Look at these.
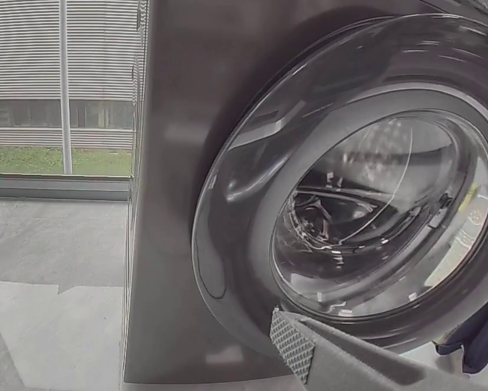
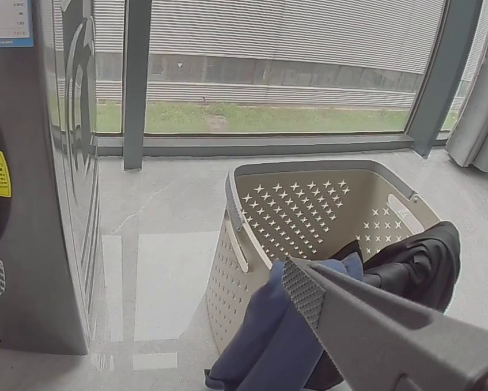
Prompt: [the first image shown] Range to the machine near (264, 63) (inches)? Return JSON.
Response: {"answer_in": 11.0}

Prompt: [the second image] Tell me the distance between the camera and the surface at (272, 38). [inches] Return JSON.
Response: {"answer_in": 41.0}

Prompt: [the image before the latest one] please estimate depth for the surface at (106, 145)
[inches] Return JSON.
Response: {"answer_in": 40.0}

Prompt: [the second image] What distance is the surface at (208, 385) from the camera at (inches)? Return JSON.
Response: {"answer_in": 21.5}

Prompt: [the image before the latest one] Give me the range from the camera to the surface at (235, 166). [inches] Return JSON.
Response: {"answer_in": 11.4}

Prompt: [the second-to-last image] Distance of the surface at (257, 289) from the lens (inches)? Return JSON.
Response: {"answer_in": 16.2}

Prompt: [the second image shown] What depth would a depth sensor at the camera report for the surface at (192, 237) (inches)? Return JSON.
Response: {"answer_in": 34.0}

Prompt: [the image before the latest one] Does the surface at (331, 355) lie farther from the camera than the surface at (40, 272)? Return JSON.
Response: {"answer": false}

